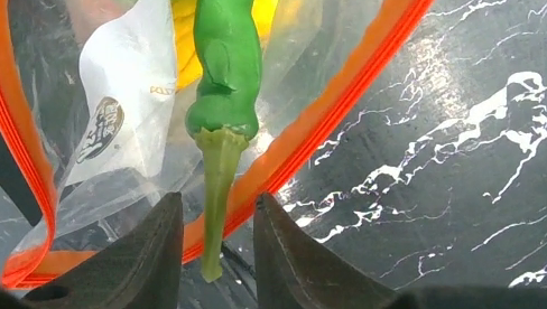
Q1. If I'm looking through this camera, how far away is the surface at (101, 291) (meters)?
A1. 0.073

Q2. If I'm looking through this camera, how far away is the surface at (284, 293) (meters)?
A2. 0.075

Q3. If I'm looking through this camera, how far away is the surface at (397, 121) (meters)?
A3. 0.333

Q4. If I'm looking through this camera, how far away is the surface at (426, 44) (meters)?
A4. 0.315

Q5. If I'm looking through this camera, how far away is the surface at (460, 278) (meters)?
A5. 0.374

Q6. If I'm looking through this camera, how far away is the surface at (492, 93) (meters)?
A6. 0.325

